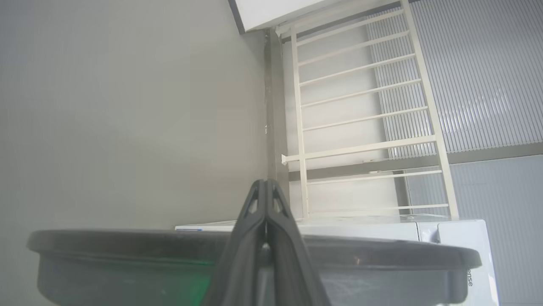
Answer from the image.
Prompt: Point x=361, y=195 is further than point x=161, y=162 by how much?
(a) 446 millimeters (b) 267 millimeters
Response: a

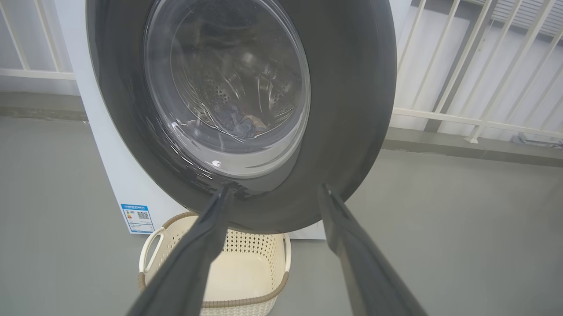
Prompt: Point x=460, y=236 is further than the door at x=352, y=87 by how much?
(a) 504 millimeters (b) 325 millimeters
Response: a

